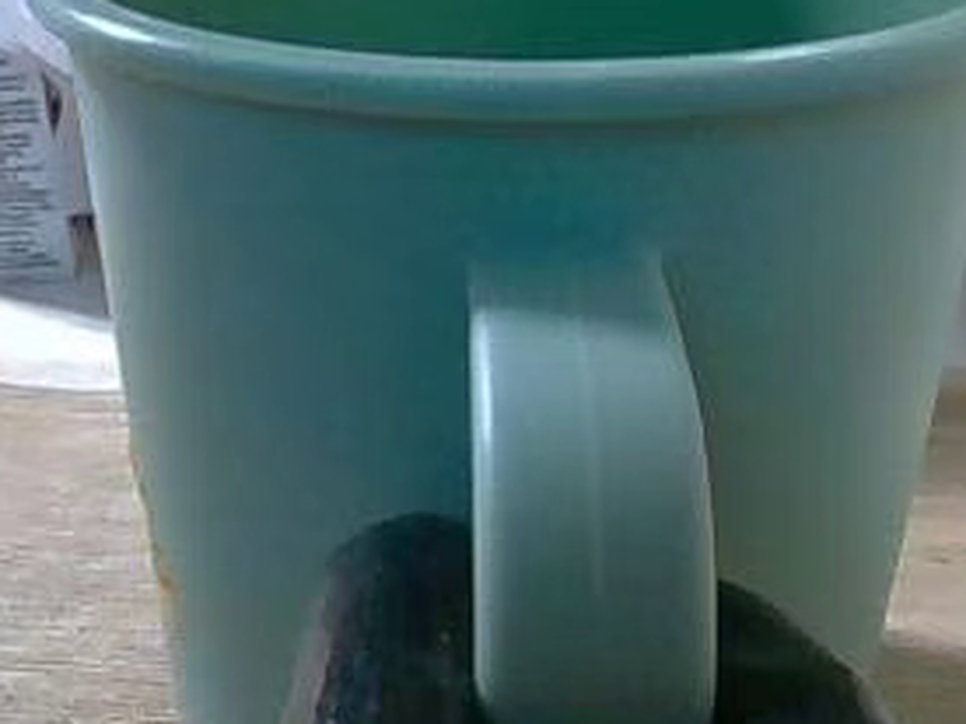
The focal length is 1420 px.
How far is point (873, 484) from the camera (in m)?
0.125
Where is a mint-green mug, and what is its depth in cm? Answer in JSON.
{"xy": [544, 190], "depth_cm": 8.9}
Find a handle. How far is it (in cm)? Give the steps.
Position in the image: (596, 575)
Edge pixels: (478, 625), (713, 622)
Size in pixels = sqrt((713 - 478)^2 + (625 - 622)^2) = 235 px
Real size: about 1.2 cm
Distance from the camera = focal length * real size / size in pixels = 1420 * 1.2 / 235 = 7.3 cm
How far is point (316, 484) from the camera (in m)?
0.111
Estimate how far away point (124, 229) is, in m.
0.115
